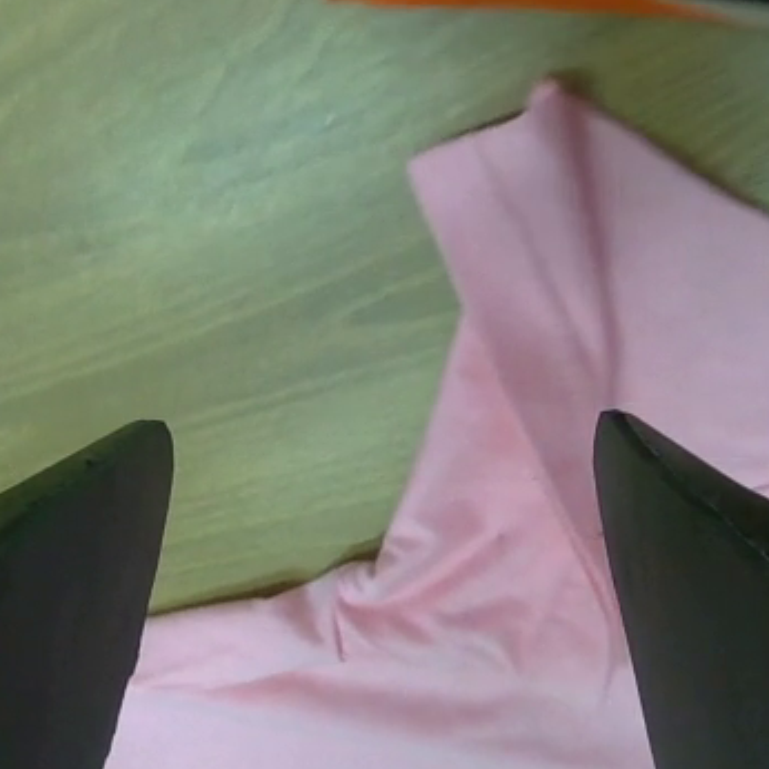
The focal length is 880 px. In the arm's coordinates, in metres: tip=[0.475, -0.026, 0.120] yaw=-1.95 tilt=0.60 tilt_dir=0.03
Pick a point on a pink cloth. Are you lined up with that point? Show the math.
Pink cloth: pixel (434, 694)
Spot straight below the gripper: (480, 286)
Gap right in the picture ≈ -0.015 m
Gap up in the picture ≈ -0.145 m
Picture right, in the arm's axes = (cos(yaw), sin(yaw)) = (cos(-1.95), sin(-1.95)) = (-0.370, -0.929)
Picture up, in the arm's axes = (-sin(yaw), cos(yaw)) = (0.929, -0.370)
Move = gap right × picture right + gap up × picture up = -0.015 × (-0.370, -0.929) + (-0.145) × (0.929, -0.370) = (-0.129, 0.068) m
New position = tip + move = (0.475, -0.026) + (-0.129, 0.068) = (0.346, 0.042) m
Distance to move = √((-0.129)² + 0.068²) = 0.146 m
Lined up (within 0.02 m)? 0.146 ≥ 0.02, so no
